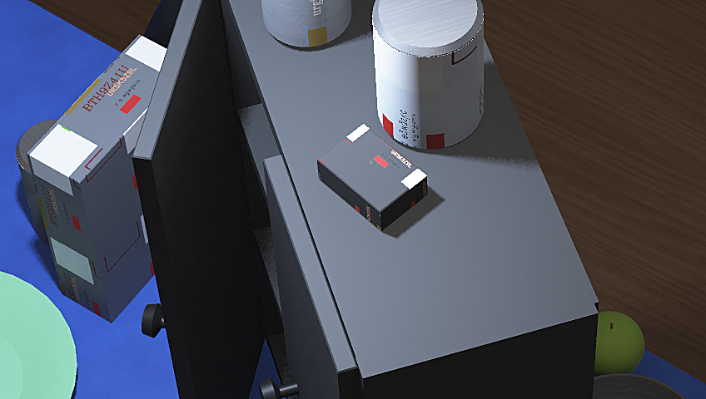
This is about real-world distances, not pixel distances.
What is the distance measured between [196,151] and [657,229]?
1472mm

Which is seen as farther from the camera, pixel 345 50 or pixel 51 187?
pixel 51 187

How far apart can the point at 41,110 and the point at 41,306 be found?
0.807 feet

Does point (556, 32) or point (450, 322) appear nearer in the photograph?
point (450, 322)

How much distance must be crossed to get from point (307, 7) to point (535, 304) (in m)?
0.272

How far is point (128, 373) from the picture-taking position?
217.1 centimetres

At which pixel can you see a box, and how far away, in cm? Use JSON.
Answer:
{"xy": [99, 185], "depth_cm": 206.0}

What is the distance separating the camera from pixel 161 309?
6.209 feet

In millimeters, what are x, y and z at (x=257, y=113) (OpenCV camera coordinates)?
(-76, -68, 1896)

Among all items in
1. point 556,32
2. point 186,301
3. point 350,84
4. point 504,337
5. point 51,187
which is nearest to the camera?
point 504,337

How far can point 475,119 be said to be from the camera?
5.419ft

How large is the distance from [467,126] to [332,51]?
0.418 ft

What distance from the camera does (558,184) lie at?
126.99 inches

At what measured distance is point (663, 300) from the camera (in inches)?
122.37

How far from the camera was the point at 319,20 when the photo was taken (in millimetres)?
1688

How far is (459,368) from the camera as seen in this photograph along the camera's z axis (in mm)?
1575

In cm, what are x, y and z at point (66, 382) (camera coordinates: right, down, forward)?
(-25.7, 16.5, 214.5)

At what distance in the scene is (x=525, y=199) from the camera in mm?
1629
